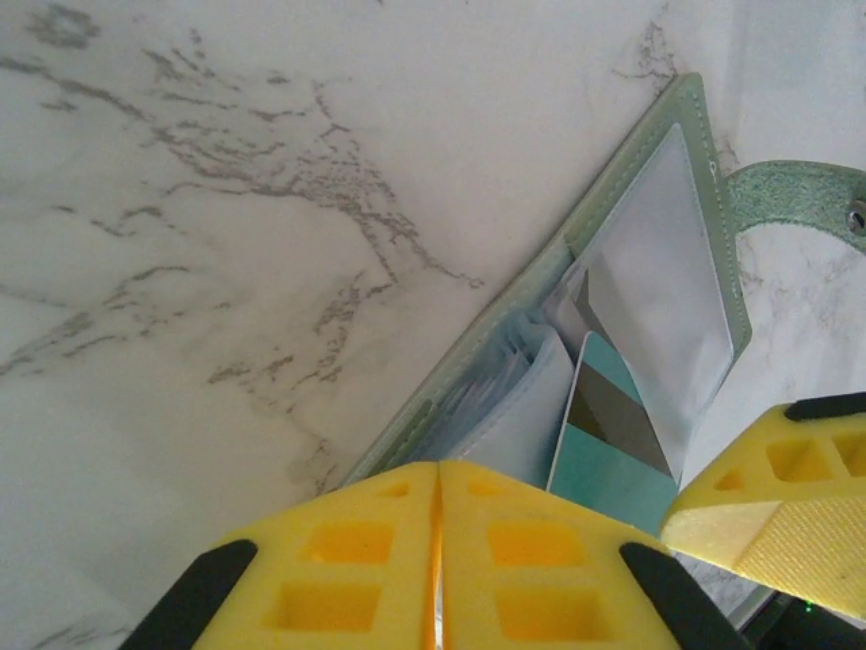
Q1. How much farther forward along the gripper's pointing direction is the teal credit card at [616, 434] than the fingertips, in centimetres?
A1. Still 2.6 centimetres.

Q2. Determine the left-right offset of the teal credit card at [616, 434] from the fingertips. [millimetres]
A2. I'd say 41 millimetres to the right.

